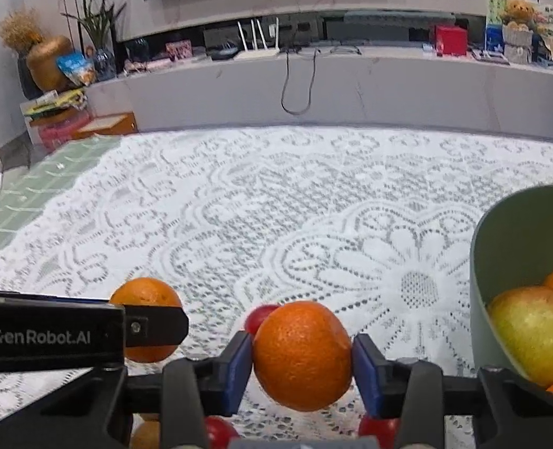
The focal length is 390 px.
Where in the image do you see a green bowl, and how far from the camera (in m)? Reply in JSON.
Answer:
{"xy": [510, 231], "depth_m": 0.205}

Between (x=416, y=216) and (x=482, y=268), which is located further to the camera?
(x=416, y=216)

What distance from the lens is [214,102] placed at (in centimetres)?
182.6

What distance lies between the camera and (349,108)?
5.479 feet

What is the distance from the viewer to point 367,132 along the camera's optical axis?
519mm

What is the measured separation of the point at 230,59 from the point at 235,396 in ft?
6.143

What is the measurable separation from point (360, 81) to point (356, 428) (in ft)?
5.279

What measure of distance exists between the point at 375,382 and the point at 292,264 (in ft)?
0.689

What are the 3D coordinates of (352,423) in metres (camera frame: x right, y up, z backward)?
(0.040, -0.106, -0.189)

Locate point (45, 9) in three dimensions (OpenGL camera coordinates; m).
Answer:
(-1.523, 1.411, -1.966)

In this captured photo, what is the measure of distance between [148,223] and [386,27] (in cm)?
174.5

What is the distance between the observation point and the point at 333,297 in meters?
0.271

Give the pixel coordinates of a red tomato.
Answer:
(260, 318)

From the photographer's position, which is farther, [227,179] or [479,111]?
[479,111]

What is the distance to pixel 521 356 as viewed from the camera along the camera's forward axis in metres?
0.156

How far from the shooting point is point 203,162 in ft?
1.648

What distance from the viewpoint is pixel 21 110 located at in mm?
2209

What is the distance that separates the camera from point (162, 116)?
194.8 cm

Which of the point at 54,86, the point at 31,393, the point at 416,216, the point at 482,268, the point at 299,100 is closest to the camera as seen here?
the point at 482,268
